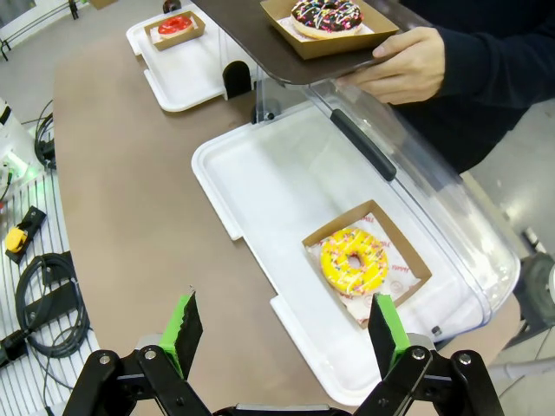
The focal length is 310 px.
Which is more close to camera, pixel (x=153, y=49) or pixel (x=540, y=173)? Answer in JSON.
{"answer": "pixel (x=153, y=49)"}
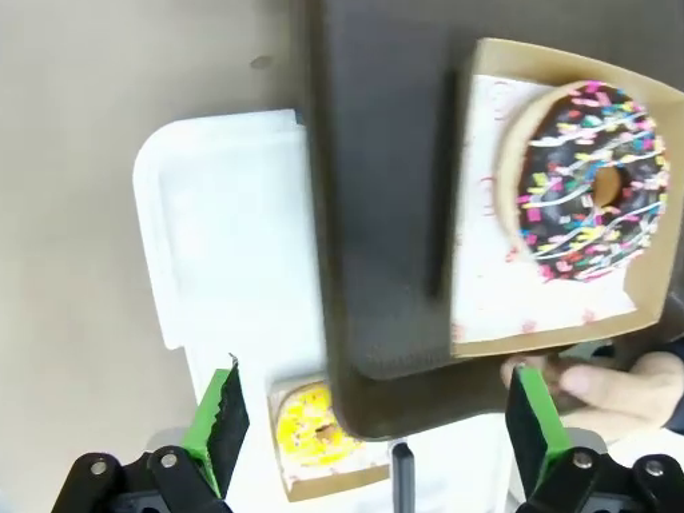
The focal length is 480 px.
Which is more close to camera, pixel (x=38, y=207) or pixel (x=620, y=492)? Answer in JSON.
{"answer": "pixel (x=620, y=492)"}
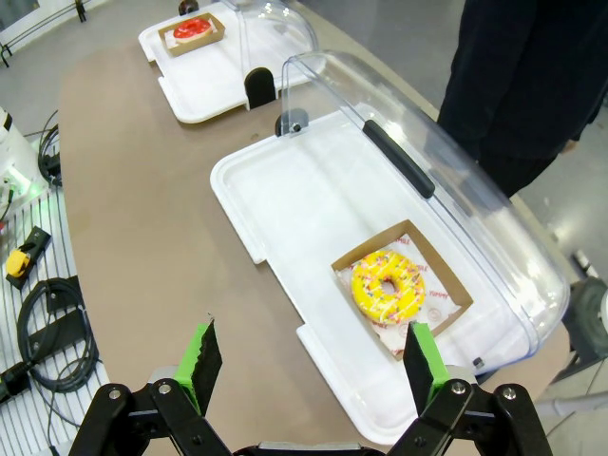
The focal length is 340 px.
Which is more close to camera, pixel (x=80, y=359) or pixel (x=171, y=326)? Answer in JSON.
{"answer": "pixel (x=171, y=326)"}
